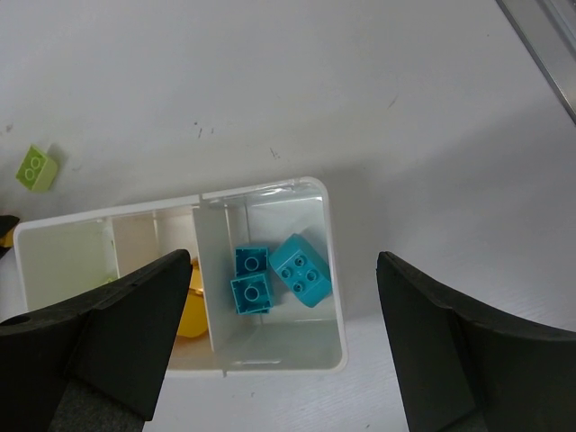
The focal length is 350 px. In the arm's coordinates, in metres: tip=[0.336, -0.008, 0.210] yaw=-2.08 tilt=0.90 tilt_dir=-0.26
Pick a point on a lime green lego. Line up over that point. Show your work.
Lime green lego: pixel (39, 168)
Going straight down, the gripper lands at: (332, 239)
Error right in the image: about -0.362 m
Error up in the image: about 0.068 m
Image right, in the arm's axes = (cos(yaw), sin(yaw)) = (cos(-2.08), sin(-2.08)) = (-0.487, -0.873)
Image up, in the arm's axes = (-sin(yaw), cos(yaw)) = (0.873, -0.487)
Move = error right * image right + error up * image up = -0.362 * (-0.487, -0.873) + 0.068 * (0.873, -0.487) = (0.236, 0.283) m
New position = tip + move = (0.336, -0.008) + (0.236, 0.283) = (0.572, 0.275) m
Distance to move = sqrt(0.236^2 + 0.283^2) = 0.368 m
Lined up already (within 0.02 m)? 0.368 >= 0.02, so no
